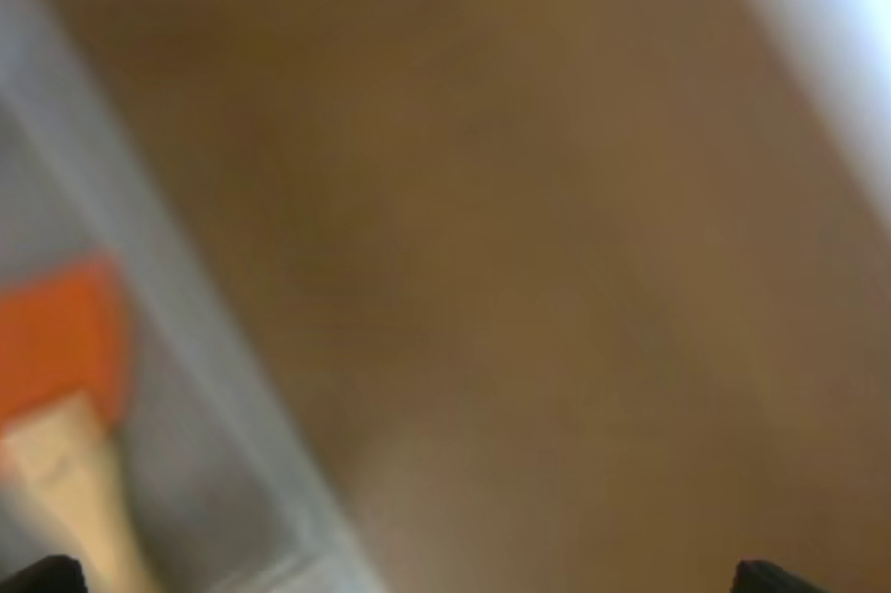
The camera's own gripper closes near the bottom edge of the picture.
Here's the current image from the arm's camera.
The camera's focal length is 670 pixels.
(1) Do you need to move left to be aligned with the wooden handle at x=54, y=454? (Y/N)
Solution: Y
(2) State the lateral offset of the orange-bladed spatula with respect to the gripper tips. Give it in cm.
Solution: left by 16.4
(3) Please report the distance between the lens and the orange-bladed spatula. Give it in cm. Leave out the unit.
Solution: 27.1
